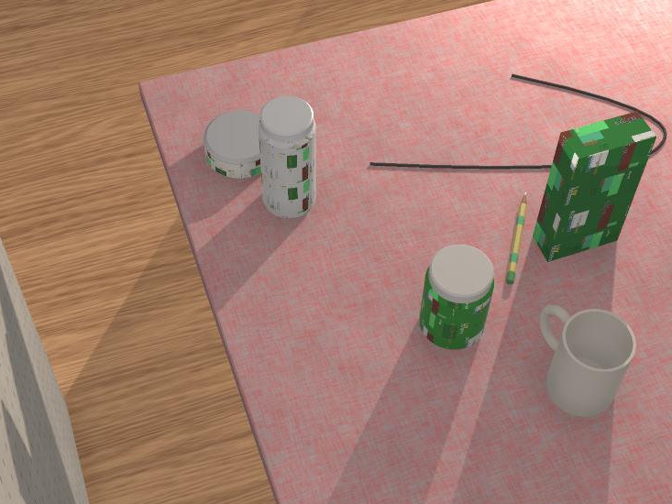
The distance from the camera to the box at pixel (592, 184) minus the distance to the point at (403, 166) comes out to -17 centimetres.
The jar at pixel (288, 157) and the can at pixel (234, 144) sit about 14 centimetres from each other.
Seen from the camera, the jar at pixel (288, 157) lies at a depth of 117 centimetres.
